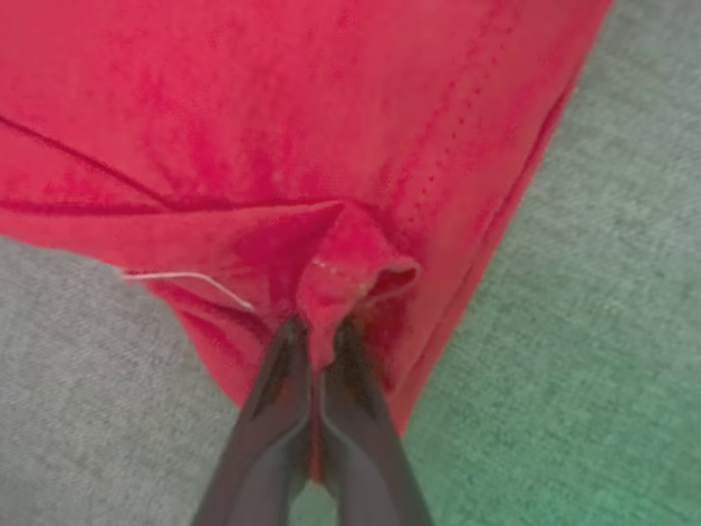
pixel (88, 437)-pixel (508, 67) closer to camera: Pixel (508, 67).
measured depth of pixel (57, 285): 111 mm.
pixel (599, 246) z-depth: 92 mm.
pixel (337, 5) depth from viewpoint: 92 mm.
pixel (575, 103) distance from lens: 90 mm.
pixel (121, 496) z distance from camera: 113 mm.
